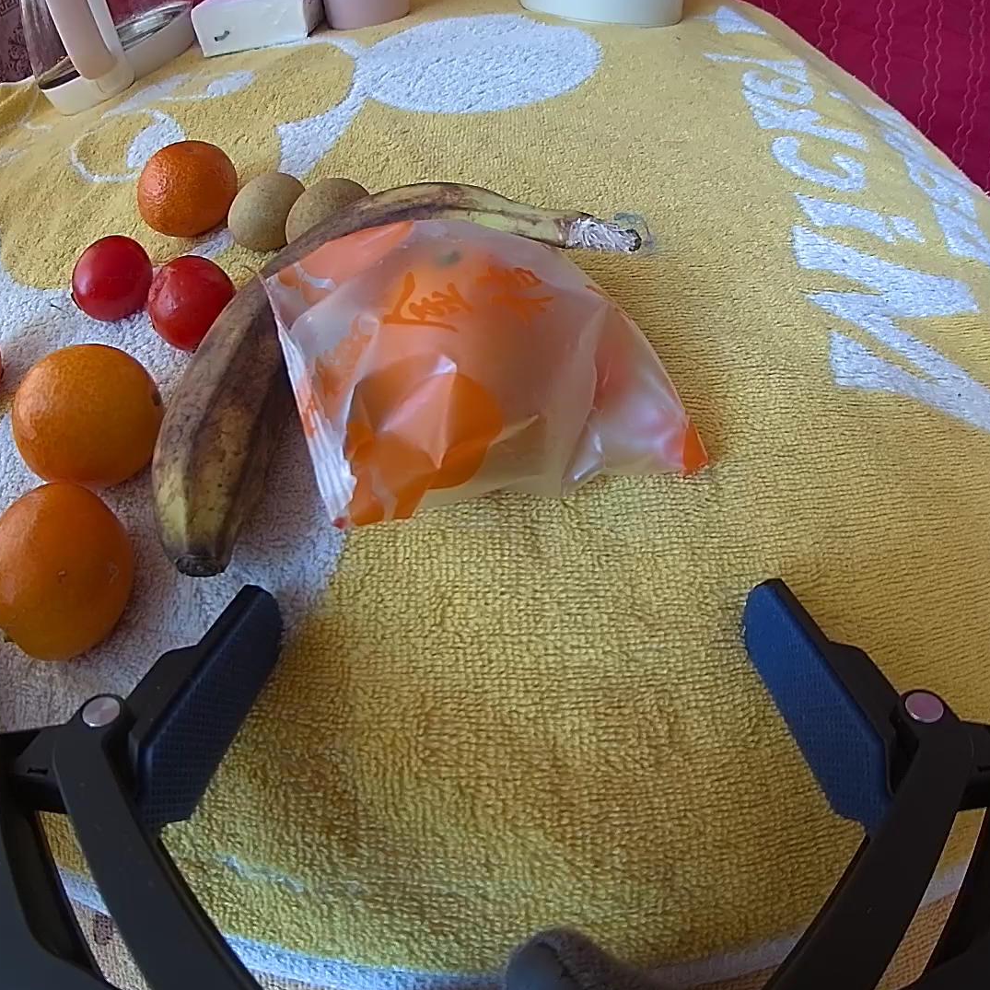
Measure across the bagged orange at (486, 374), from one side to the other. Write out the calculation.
Real span ≈ 5.2 cm
Edge pixels: (460, 221), (506, 488)
Span in pixels = √((506 - 460)² + (488 - 221)²) = 271 px
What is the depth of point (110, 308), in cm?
15.0
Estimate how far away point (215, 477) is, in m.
0.100
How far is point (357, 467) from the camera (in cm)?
8.1
